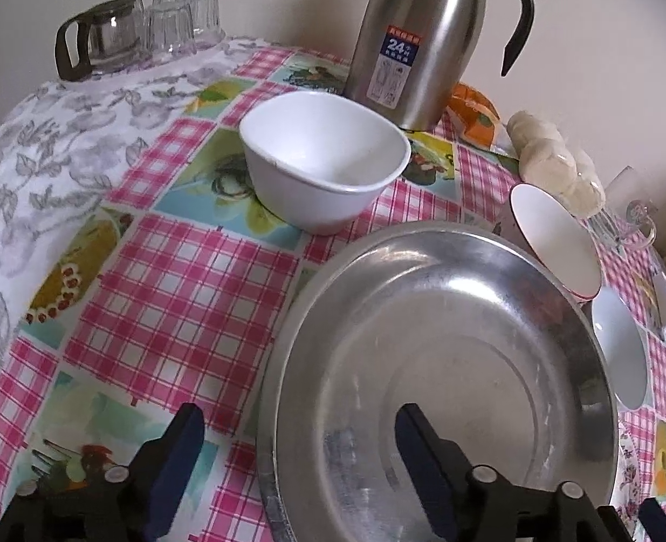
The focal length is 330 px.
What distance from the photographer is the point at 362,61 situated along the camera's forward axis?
321 mm

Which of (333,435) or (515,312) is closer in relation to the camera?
(333,435)

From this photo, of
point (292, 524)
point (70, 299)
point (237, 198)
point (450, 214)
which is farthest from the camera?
point (450, 214)

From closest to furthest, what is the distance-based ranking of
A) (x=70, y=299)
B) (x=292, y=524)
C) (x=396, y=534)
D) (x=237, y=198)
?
(x=292, y=524)
(x=396, y=534)
(x=70, y=299)
(x=237, y=198)

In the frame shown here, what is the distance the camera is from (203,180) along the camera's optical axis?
246 mm

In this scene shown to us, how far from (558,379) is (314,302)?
0.183m

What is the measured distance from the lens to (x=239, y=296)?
0.200m

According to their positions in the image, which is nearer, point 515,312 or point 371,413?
point 371,413

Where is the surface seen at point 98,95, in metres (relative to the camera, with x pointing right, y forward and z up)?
(-0.284, 0.303, 0.243)

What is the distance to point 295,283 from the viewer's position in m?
0.214

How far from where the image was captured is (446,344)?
0.589 ft

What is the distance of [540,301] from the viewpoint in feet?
0.636

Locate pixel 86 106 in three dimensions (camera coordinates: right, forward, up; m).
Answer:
(-0.289, 0.287, 0.221)

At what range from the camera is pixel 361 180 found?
10.38 inches

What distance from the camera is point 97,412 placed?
139 millimetres

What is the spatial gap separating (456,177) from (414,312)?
212 millimetres

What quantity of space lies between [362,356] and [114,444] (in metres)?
0.145

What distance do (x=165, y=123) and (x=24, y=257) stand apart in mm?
186

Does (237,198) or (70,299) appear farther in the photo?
(237,198)

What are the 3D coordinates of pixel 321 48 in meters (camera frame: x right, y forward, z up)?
(-0.008, 0.465, 0.376)

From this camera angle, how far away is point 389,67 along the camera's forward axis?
30.5cm

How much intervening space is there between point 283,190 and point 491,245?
0.133 meters

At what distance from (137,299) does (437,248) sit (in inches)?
7.24
